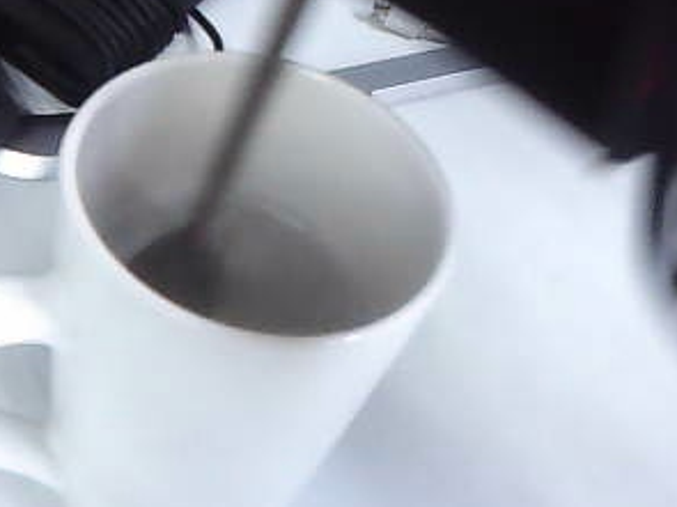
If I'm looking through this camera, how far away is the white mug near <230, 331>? 18.4 cm.
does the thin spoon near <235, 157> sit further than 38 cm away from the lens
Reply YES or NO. NO.
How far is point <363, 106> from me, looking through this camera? 23.9 cm.
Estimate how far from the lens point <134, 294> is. 18.6 cm.
